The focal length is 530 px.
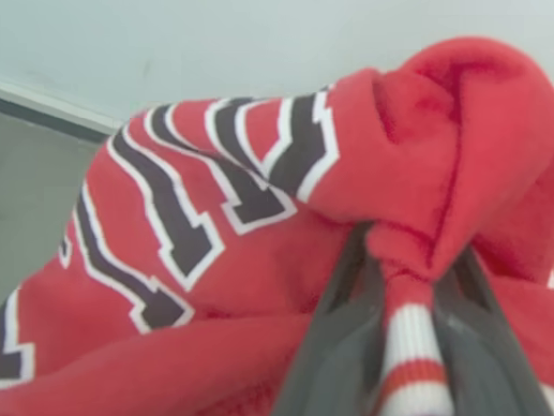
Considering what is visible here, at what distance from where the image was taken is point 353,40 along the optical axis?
18.15 inches

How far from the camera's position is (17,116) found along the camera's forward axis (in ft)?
2.503

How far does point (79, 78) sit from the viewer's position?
64.2 centimetres

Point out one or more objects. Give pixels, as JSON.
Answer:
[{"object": "garment", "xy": [183, 314]}]

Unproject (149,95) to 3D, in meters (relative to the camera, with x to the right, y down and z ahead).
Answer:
(-0.139, -0.126, 0.621)

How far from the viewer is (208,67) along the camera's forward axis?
0.551 metres

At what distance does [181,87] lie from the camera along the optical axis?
0.589 m

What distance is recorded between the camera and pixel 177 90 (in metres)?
0.598

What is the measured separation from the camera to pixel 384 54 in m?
0.458

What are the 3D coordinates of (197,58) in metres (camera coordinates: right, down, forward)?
(-0.077, -0.151, 0.548)

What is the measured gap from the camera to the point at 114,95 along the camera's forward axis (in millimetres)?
642
